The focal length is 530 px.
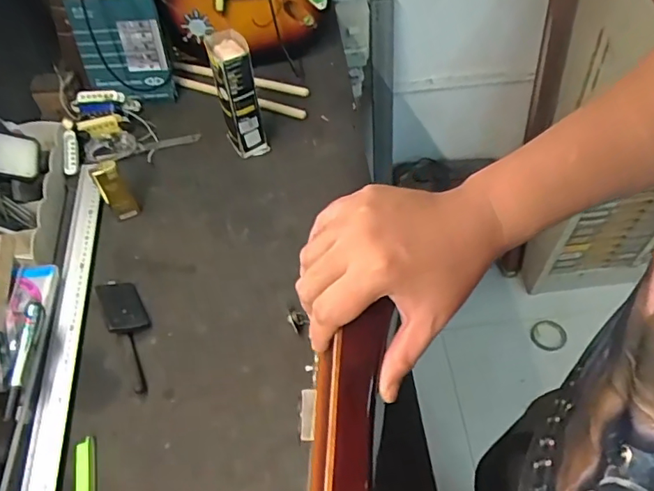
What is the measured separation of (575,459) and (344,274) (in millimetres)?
175

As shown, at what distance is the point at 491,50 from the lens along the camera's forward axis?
4.176 ft

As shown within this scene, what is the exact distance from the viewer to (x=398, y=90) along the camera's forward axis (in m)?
1.329

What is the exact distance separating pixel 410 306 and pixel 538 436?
0.142 metres

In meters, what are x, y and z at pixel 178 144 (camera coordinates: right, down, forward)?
(-0.257, -0.176, 0.923)

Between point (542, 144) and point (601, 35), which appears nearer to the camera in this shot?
point (542, 144)

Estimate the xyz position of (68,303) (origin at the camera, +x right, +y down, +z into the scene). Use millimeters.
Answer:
(-355, 79, 730)

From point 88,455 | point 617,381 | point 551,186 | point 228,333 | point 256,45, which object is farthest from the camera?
point 256,45

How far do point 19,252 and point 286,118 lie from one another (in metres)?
0.475

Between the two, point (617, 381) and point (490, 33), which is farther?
point (490, 33)

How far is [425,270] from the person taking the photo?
0.356 meters

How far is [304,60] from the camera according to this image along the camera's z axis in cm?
102.7

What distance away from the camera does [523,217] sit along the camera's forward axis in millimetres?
375

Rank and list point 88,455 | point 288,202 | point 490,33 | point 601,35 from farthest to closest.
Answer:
1. point 490,33
2. point 601,35
3. point 288,202
4. point 88,455

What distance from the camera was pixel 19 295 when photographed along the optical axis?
70.0cm

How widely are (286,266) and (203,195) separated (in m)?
0.214

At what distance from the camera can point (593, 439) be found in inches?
11.52

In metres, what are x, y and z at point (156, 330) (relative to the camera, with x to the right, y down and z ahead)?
(-0.229, 0.115, 0.713)

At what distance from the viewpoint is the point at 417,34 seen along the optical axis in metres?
1.229

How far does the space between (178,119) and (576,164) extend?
0.751m

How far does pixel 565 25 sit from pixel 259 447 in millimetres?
1084

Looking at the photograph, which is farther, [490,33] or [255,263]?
[490,33]

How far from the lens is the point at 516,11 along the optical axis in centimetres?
120.5
